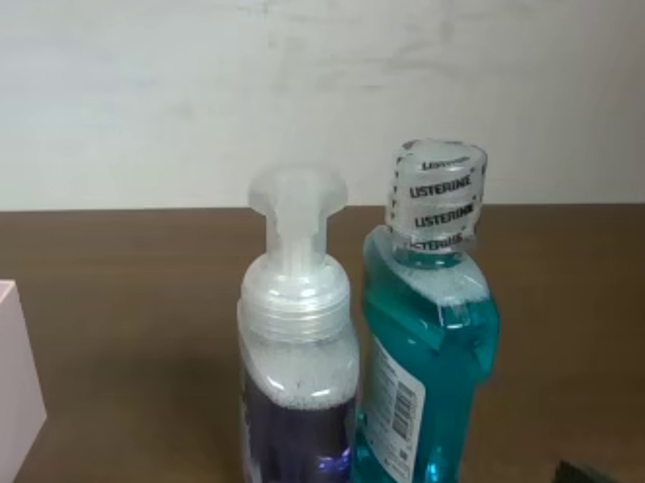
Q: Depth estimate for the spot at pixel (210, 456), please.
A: 32.7 cm
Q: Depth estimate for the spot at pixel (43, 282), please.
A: 48.1 cm
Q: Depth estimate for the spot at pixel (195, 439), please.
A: 33.8 cm
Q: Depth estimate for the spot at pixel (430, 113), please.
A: 60.2 cm
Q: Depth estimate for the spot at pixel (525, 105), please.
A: 60.6 cm
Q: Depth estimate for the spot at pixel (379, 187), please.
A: 63.1 cm
